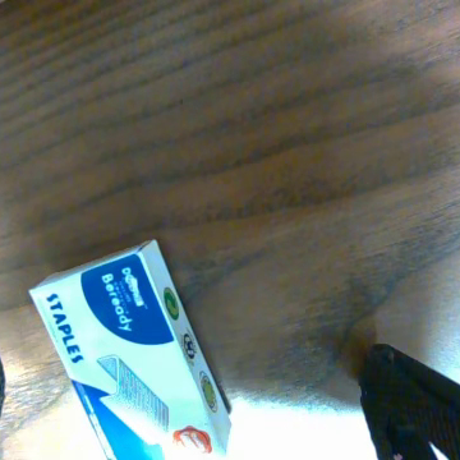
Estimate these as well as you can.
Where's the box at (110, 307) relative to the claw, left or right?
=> left
